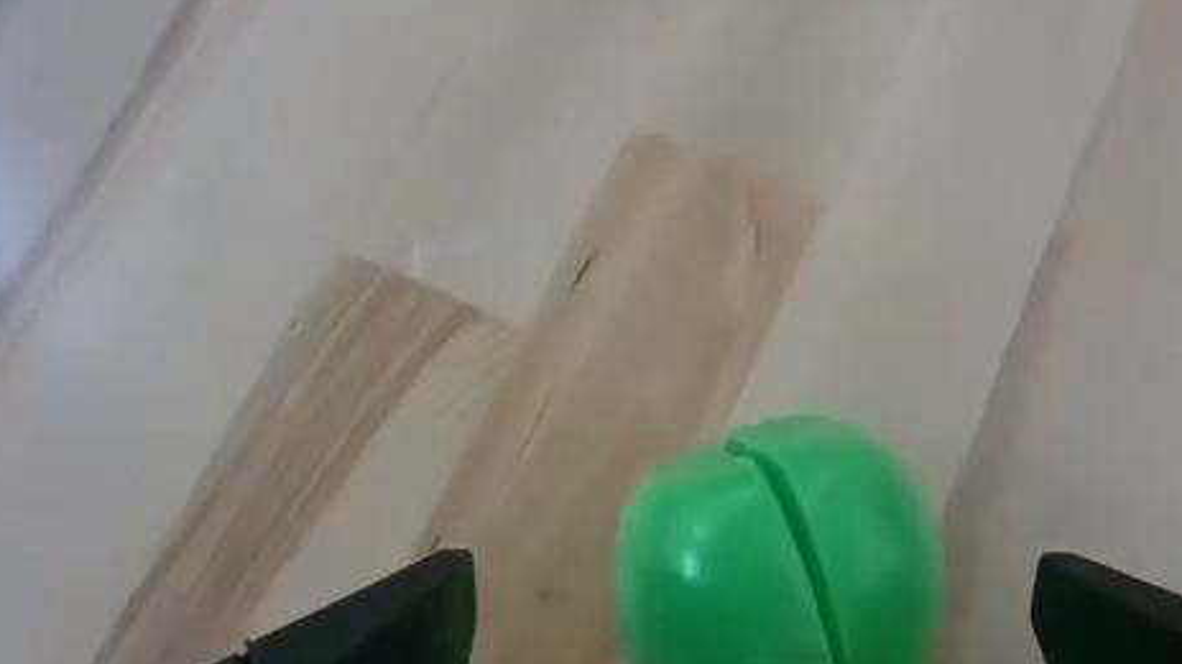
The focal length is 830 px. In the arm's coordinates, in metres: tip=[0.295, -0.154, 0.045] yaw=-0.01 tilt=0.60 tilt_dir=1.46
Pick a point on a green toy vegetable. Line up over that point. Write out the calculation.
Green toy vegetable: pixel (774, 560)
Going straight down, the gripper lands at: (757, 587)
Error right in the picture ≈ 0.002 m
Error up in the picture ≈ 0.003 m
Picture right, in the arm's axes = (cos(yaw), sin(yaw)) = (cos(-0.01), sin(-0.01)) = (1.000, -0.010)
Picture up, in the arm's axes = (-sin(yaw), cos(yaw)) = (0.010, 1.000)
Move = error right × picture right + error up × picture up = 0.002 × (1.000, -0.010) + 0.003 × (0.010, 1.000) = (0.002, 0.003) m
Target = tip + move = (0.295, -0.154) + (0.002, 0.003) = (0.297, -0.151) m
Distance to move = √(0.002² + 0.003²) = 0.004 m
Lined up before moving (within 0.02 m)? 0.004 < 0.02, so yes
